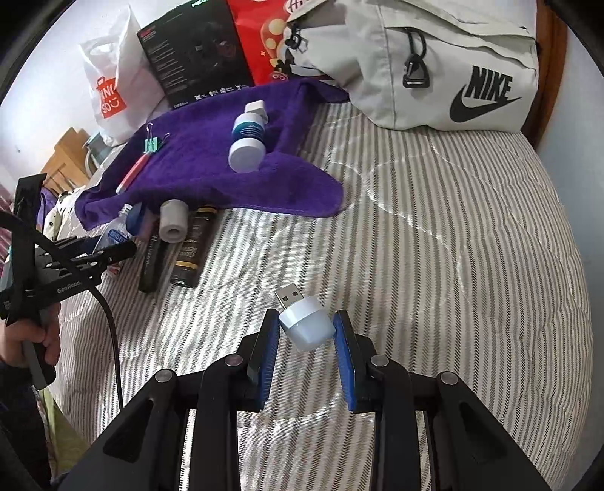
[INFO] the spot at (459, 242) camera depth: 15.5 centimetres
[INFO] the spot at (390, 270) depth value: 15.5 centimetres
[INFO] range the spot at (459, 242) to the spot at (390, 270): 6.5 centimetres
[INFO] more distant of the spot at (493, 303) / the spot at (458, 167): The spot at (458, 167)
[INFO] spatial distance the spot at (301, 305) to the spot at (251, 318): 6.0 centimetres
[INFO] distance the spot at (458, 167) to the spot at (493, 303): 14.3 centimetres
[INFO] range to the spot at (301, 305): 11.0 centimetres
